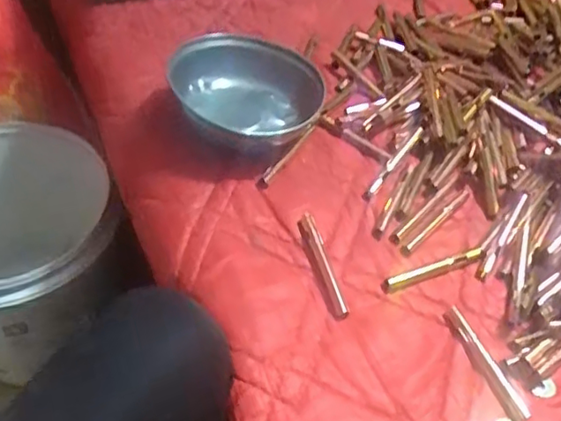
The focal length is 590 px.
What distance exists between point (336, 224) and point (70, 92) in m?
0.56

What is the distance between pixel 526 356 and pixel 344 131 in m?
0.25

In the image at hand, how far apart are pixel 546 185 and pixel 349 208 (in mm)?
177

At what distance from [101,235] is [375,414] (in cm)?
39.8

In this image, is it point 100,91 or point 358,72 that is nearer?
point 358,72

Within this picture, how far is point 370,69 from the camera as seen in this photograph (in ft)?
2.06

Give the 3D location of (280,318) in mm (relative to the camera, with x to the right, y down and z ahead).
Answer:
(0, 76, 418)

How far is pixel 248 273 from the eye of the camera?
44.7cm

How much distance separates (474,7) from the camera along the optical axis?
73.0 centimetres

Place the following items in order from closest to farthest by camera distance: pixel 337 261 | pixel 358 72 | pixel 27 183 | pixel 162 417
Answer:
pixel 162 417 → pixel 337 261 → pixel 358 72 → pixel 27 183

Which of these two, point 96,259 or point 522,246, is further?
point 96,259

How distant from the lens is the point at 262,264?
1.486 feet

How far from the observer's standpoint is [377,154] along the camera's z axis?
0.55m

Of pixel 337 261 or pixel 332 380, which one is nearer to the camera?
pixel 332 380

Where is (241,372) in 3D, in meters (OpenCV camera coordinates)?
(-0.026, 0.108, 0.390)

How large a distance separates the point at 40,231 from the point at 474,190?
571mm

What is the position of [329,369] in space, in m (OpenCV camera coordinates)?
(0.033, 0.107, 0.399)

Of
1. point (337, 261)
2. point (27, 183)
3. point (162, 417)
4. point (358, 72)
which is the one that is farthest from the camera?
point (27, 183)

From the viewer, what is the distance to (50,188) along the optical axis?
2.635 ft

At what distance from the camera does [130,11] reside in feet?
2.25

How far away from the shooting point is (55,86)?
851 millimetres

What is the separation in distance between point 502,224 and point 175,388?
29.8 cm

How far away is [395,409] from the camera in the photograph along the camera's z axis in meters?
0.39
